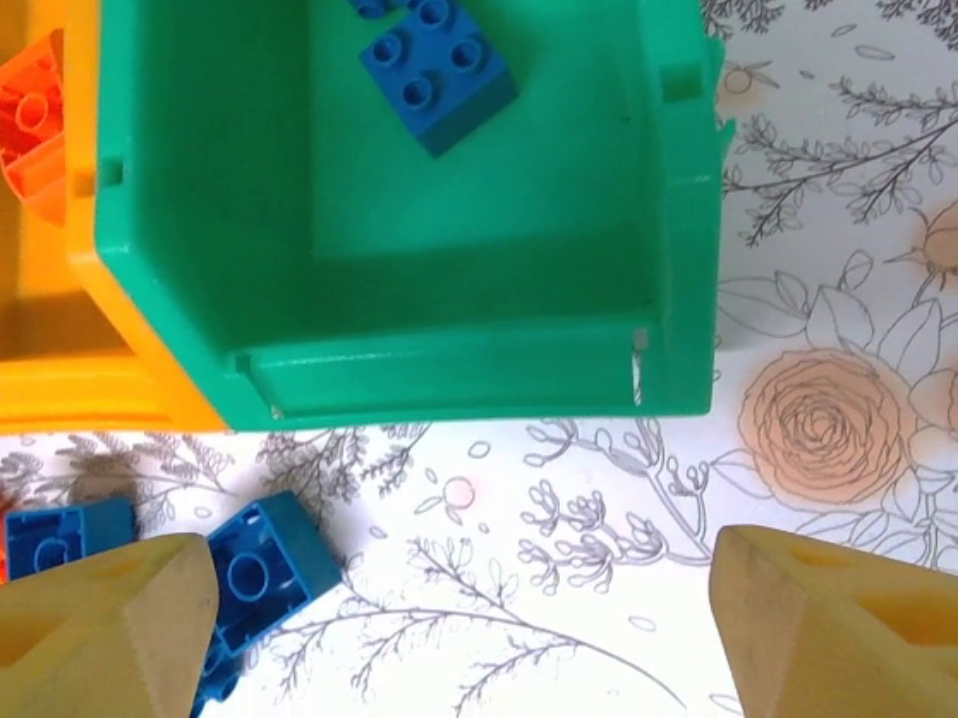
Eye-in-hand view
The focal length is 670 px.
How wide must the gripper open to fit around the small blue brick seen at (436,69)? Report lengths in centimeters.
Approximately 3.1 centimeters.
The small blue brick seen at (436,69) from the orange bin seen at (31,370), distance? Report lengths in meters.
Looks like 0.139 meters.
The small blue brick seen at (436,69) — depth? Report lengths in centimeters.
About 18.2 centimeters from the camera.
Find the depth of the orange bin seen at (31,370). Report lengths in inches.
7.2 inches.
